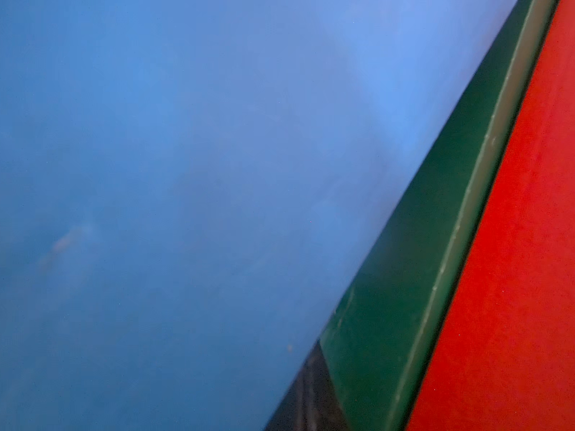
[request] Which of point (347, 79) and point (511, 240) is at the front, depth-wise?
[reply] point (347, 79)
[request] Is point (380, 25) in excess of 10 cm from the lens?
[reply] nope
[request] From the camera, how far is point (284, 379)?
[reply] 6.6 cm
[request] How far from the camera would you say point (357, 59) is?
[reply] 5.9 cm
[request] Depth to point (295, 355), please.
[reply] 6.7 cm
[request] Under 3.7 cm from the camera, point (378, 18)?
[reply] nope
